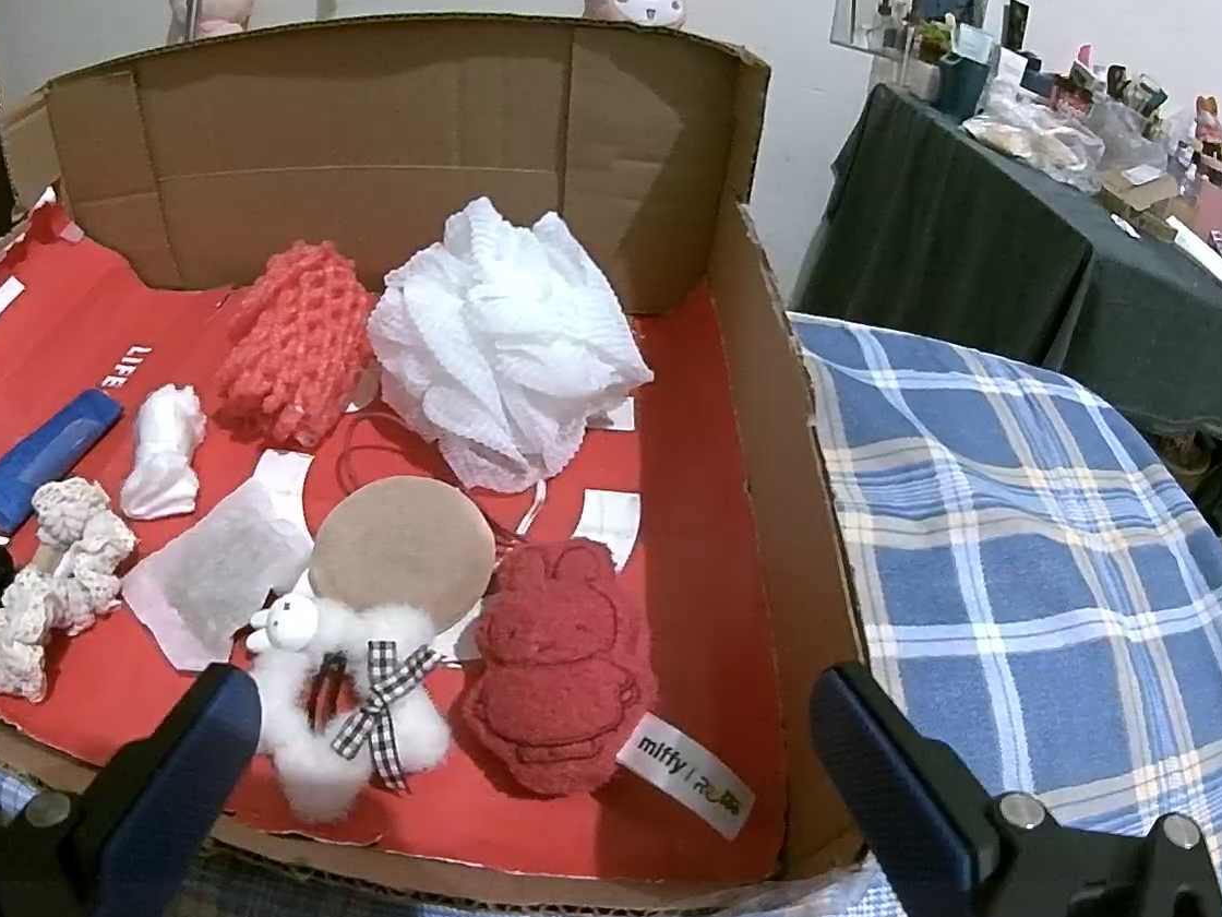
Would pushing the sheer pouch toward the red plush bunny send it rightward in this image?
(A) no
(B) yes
(B)
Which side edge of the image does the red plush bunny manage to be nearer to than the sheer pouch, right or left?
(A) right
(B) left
(A)
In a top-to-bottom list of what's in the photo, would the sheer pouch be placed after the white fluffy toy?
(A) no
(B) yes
(A)
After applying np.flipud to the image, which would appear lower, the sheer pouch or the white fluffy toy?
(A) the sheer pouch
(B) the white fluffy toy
(A)
